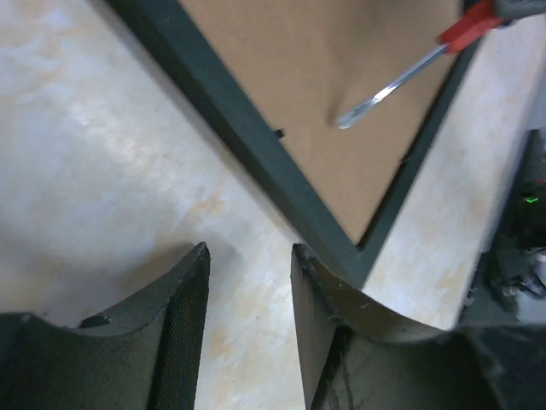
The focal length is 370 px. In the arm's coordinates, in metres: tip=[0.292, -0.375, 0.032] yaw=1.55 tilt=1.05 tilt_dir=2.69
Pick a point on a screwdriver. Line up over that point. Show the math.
Screwdriver: pixel (480, 20)
Spot straight below the gripper: (227, 250)
Offset right in the image ≈ 0.081 m
Offset up in the image ≈ 0.099 m
Image right, in the arm's axes = (cos(yaw), sin(yaw)) = (cos(1.55), sin(1.55)) = (0.021, 1.000)
Image up, in the arm's axes = (-sin(yaw), cos(yaw)) = (-1.000, 0.021)
Move = offset right × image right + offset up × image up = 0.081 × (0.021, 1.000) + 0.099 × (-1.000, 0.021) = (-0.097, 0.083) m
Goal = tip + move = (0.292, -0.375) + (-0.097, 0.083) = (0.195, -0.292) m
Distance to move = √((-0.097)² + 0.083²) = 0.128 m
Lined up before moving (within 0.02 m)? 0.128 ≥ 0.02, so no
